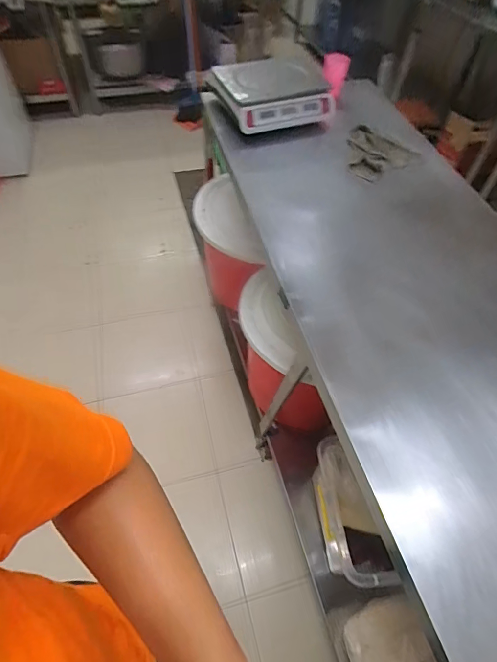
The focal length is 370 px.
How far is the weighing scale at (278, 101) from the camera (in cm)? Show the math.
Edges: (221, 102), (330, 86)
Actual size ≈ 36.5 cm
Apparent size = √((330 - 221)² + (102 - 86)²) = 110 px
Depth = focal length × actual size / apparent size = 370 × 36.5 / 110 = 122.8 cm
